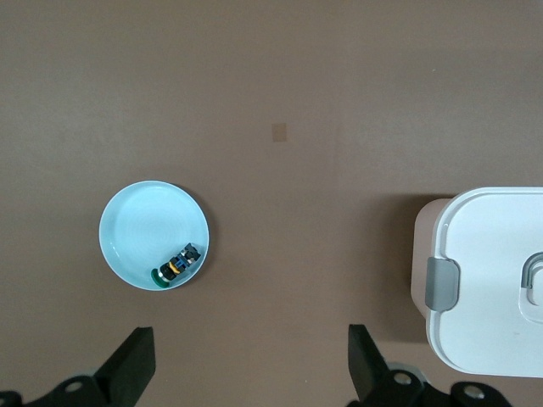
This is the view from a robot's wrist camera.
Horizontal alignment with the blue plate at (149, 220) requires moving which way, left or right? My answer: left.
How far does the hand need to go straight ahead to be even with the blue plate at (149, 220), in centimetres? About 39.6 centimetres.
